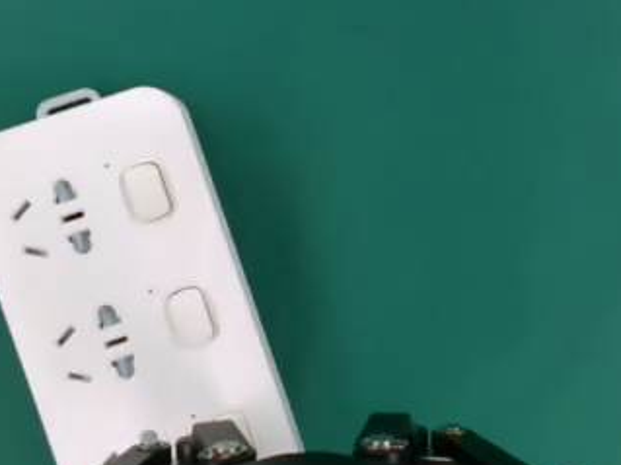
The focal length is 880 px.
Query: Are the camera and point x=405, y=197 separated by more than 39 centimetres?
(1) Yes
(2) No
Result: 2
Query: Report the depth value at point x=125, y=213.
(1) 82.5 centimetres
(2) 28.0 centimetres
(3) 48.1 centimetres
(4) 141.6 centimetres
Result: 2
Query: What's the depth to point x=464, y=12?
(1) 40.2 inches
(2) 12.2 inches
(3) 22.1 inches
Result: 2
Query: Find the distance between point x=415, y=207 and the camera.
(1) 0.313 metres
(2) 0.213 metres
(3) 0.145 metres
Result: 1
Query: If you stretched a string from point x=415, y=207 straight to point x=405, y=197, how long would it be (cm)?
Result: 0.5 centimetres.
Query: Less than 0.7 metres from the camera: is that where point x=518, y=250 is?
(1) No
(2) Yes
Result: 2
